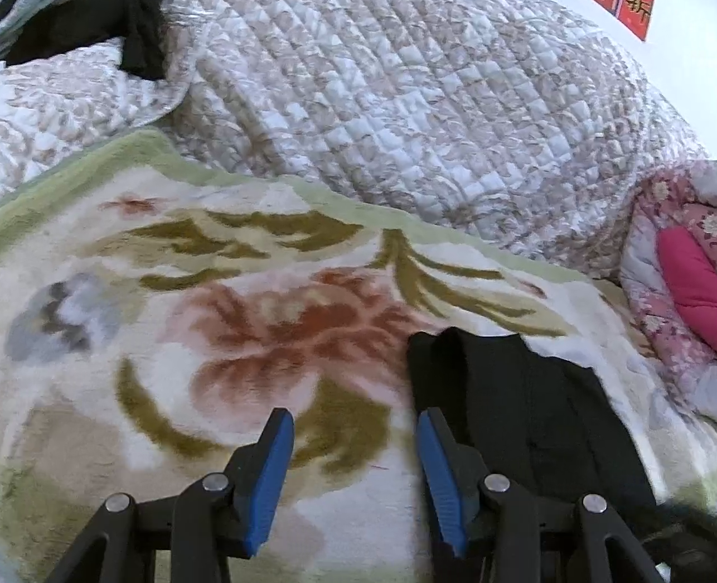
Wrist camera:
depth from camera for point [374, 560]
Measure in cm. 12.7
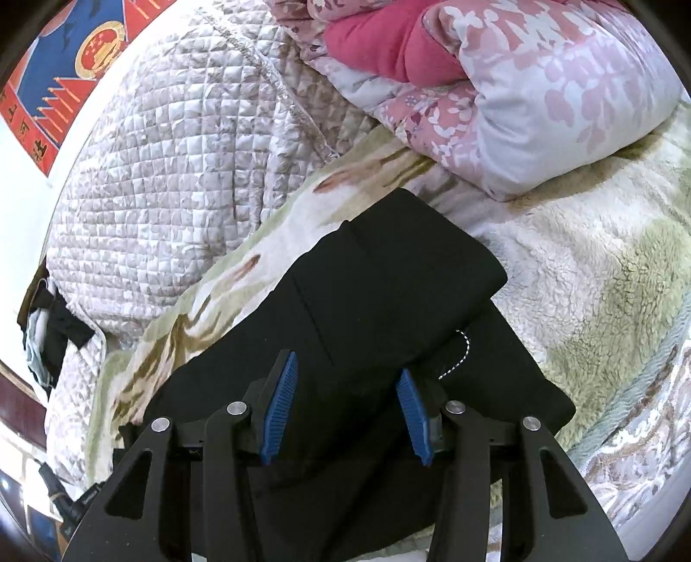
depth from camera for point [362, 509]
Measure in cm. 9.9
